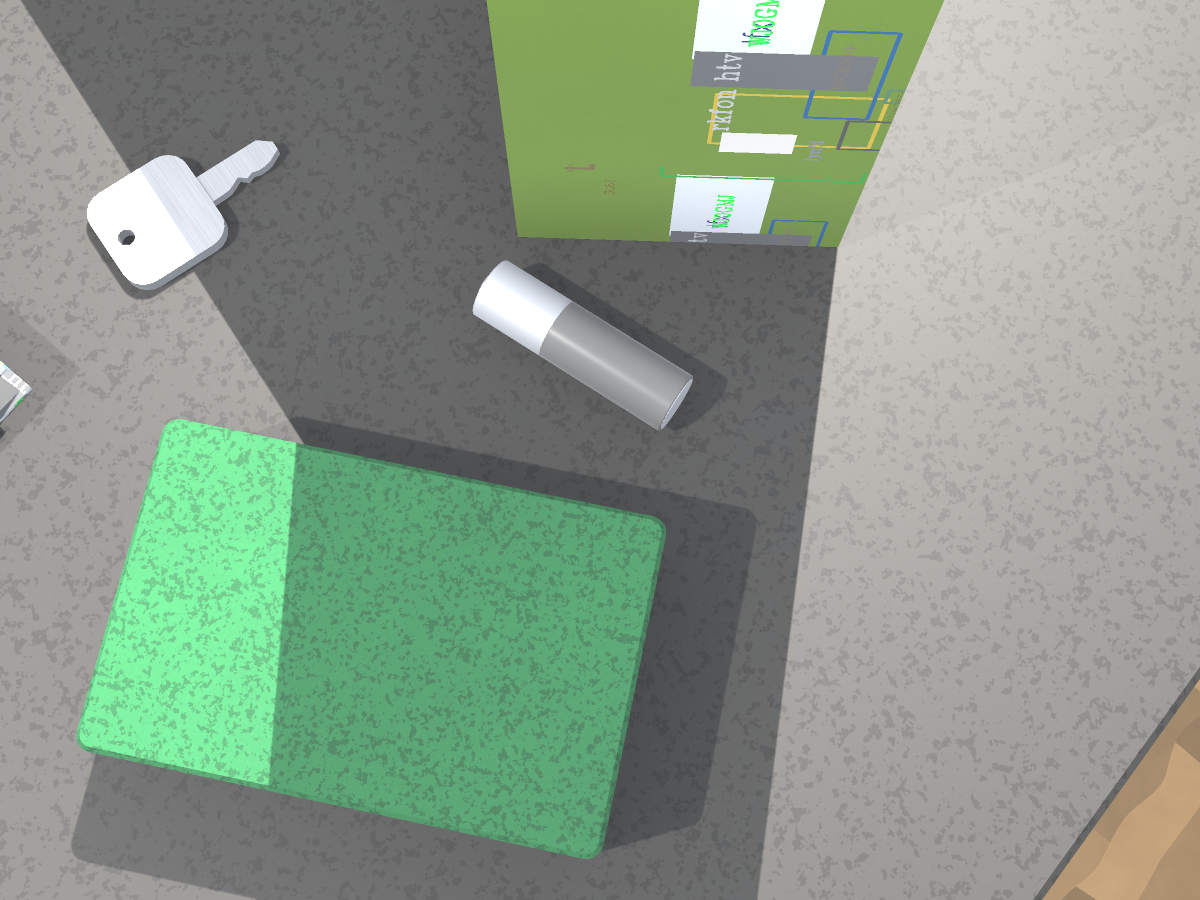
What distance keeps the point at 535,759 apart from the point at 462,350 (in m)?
0.098

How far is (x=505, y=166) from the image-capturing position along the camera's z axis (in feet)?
1.173

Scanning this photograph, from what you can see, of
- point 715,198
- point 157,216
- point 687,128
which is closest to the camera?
point 687,128

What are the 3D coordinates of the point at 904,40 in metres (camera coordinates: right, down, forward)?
(0.052, -0.069, 0.258)

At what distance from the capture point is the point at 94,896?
12.56 inches

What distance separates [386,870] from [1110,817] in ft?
3.292

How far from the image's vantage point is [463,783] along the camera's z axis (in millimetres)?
297

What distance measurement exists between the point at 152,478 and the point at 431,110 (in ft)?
0.368

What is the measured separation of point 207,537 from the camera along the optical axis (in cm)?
30.8

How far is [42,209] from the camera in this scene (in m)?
0.355

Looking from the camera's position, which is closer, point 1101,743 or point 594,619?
point 594,619

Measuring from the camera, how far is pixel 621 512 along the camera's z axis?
0.310 m

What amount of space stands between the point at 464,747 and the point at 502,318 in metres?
0.095

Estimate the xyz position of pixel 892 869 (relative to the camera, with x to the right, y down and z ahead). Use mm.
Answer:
(62, 88, 321)

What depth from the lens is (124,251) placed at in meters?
0.348

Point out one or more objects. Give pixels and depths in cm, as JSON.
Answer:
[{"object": "battery", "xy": [582, 344], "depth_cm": 33.3}]

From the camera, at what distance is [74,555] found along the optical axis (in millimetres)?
336

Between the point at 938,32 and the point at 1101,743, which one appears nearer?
the point at 1101,743
